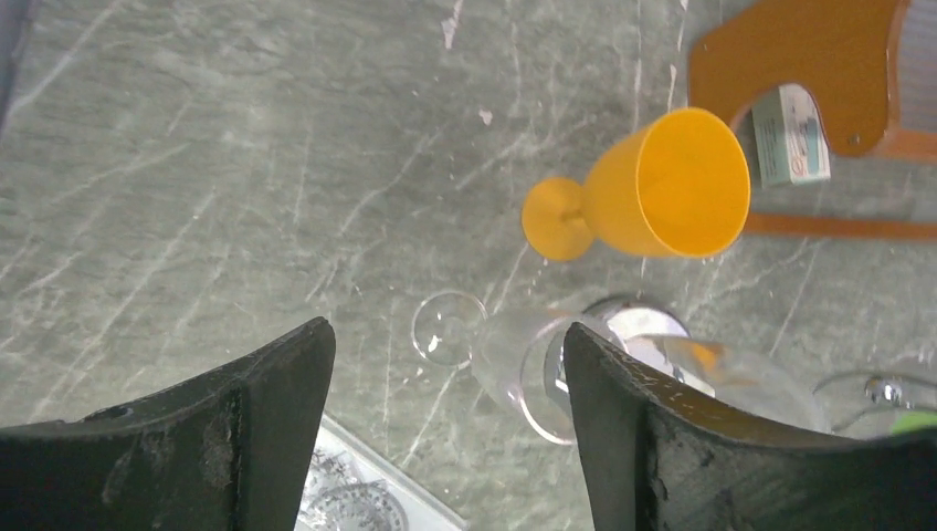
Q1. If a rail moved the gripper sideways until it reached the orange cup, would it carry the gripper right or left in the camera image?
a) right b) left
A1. a

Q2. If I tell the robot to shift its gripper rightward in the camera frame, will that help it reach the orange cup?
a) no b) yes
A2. b

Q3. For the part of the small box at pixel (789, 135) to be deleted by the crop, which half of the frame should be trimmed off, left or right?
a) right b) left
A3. a

